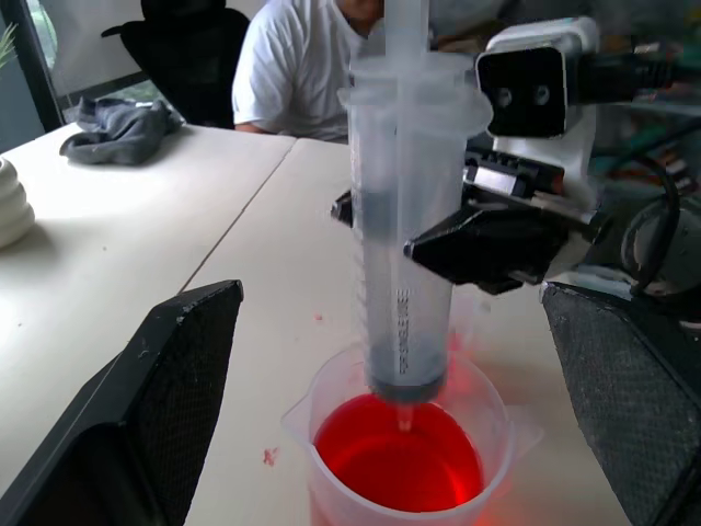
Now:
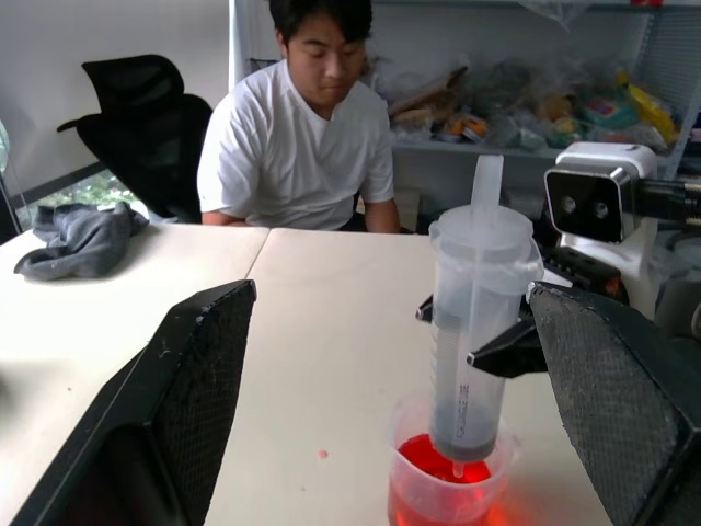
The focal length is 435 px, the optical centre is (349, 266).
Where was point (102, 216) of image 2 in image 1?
[139, 110]
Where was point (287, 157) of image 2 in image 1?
[321, 74]
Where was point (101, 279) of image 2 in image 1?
[136, 168]
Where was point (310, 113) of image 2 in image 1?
[347, 29]
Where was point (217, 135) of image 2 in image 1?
[253, 45]
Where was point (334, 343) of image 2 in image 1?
[342, 236]
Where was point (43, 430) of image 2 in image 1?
[81, 276]
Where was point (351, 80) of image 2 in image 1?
out of view
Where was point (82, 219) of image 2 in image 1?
[121, 112]
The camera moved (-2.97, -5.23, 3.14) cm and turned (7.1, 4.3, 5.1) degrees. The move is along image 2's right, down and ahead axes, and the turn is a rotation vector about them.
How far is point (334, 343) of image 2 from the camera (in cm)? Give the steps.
Match in image 1: (342, 236)
Lens distortion: small
With the camera's turn undone = (342, 236) rotated by (-7.1, -4.3, -5.1) degrees = (309, 292)
Parallax in y = 292 - 343 = -51 px
Pixels from centre = 292 - 266 = 26 px
Depth = (focal length * move down - pixels from centre * move ahead) / parallax = (435 * (-5.23) - 26 * 3.14) / (-51) = (-2275.05 - 81.64) / (-51) = -2356.69 / (-51) = 46.2 cm
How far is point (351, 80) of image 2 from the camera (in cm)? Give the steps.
Match in image 1: out of view, so can't triangulate
Depth by eye ≈ 90.4 cm
